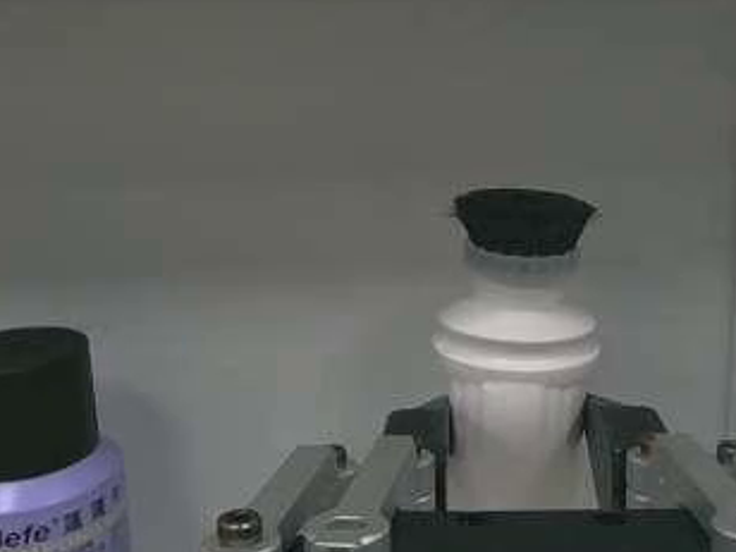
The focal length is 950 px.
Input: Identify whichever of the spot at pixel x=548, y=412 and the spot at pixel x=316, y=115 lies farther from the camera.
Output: the spot at pixel x=316, y=115
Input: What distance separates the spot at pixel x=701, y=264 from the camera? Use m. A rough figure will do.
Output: around 0.27 m
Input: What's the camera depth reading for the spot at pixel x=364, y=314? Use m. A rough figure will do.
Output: around 0.27 m
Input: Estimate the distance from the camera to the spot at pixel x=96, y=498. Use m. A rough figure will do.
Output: around 0.23 m
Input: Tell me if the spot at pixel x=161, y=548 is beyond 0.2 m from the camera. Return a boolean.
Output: true
